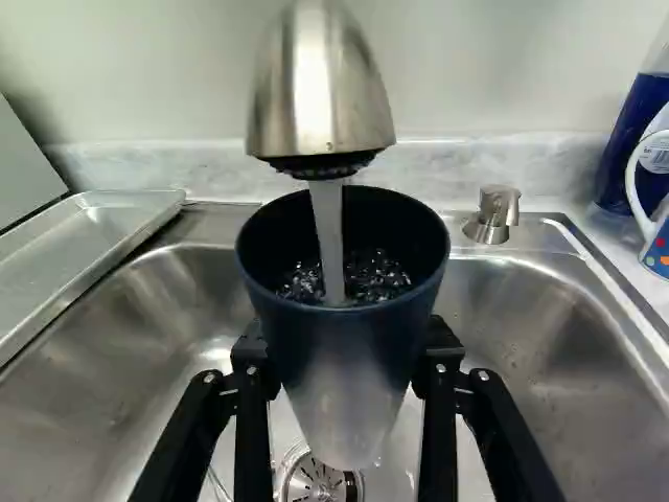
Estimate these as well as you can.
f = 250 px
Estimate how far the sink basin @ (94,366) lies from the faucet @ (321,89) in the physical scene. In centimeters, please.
38 centimeters.

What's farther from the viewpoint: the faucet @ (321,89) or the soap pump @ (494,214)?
The soap pump.

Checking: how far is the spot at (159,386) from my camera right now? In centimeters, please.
35 centimeters.

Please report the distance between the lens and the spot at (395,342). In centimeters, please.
8 centimeters.

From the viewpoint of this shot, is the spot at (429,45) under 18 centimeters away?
No.

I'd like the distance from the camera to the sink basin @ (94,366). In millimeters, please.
277 millimeters.

